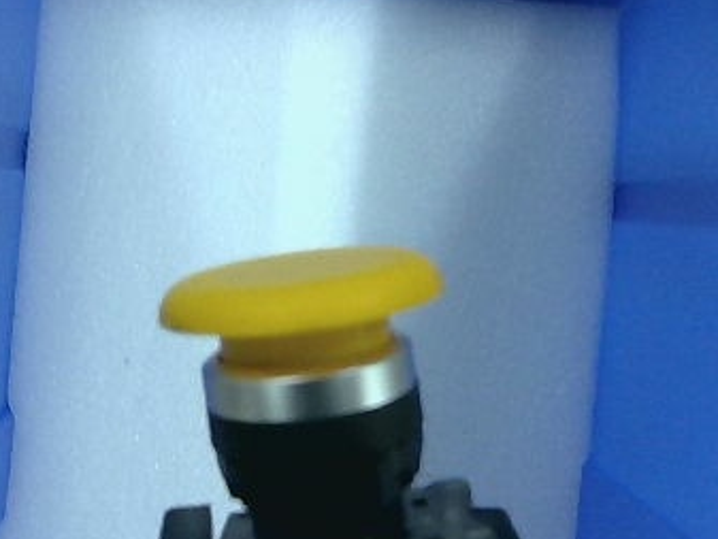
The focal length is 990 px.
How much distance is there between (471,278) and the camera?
0.30 m

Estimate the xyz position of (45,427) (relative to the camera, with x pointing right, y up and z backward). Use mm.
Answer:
(-92, -47, -287)

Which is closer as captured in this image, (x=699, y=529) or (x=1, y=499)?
(x=699, y=529)

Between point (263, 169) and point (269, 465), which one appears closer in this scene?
point (269, 465)

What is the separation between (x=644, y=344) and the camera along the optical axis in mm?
275

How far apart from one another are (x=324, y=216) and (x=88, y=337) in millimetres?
78

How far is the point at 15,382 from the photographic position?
284mm

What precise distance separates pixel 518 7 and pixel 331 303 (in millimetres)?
186

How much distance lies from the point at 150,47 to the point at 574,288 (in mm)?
144

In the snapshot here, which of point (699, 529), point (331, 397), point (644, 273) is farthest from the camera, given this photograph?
point (644, 273)

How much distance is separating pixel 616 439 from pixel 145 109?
0.537 ft

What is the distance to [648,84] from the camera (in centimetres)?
28.0

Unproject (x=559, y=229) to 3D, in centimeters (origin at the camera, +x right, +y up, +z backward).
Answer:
(5.9, 1.2, -29.9)

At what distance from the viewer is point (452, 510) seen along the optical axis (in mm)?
151

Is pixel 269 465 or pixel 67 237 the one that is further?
pixel 67 237

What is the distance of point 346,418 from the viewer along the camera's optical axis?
13.5 centimetres

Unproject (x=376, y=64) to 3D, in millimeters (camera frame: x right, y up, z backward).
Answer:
(5, 60, -291)

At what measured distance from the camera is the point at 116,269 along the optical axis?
28.6 centimetres

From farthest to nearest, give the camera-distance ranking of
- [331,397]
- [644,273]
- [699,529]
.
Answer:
[644,273], [699,529], [331,397]

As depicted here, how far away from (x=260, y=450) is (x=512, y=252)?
0.573 ft

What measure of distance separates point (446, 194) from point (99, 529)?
0.467 feet

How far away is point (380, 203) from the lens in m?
0.29

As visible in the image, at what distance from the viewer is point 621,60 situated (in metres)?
0.30
